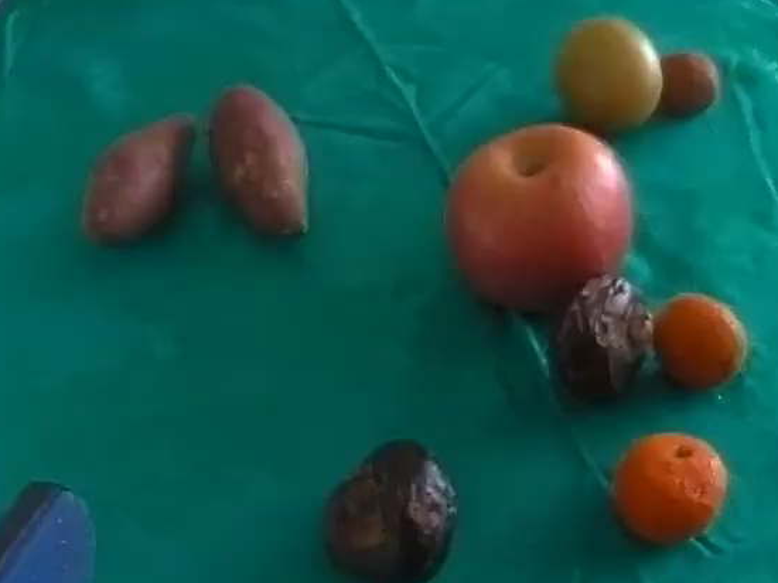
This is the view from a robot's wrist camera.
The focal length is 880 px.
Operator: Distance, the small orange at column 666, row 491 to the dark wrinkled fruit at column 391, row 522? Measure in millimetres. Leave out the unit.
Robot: 77
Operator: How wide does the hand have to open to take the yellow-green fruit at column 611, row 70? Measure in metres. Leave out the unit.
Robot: 0.047
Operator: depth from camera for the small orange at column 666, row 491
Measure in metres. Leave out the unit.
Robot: 0.234
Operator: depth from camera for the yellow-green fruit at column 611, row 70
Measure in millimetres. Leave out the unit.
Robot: 373
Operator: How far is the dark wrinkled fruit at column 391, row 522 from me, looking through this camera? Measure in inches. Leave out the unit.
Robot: 9.1
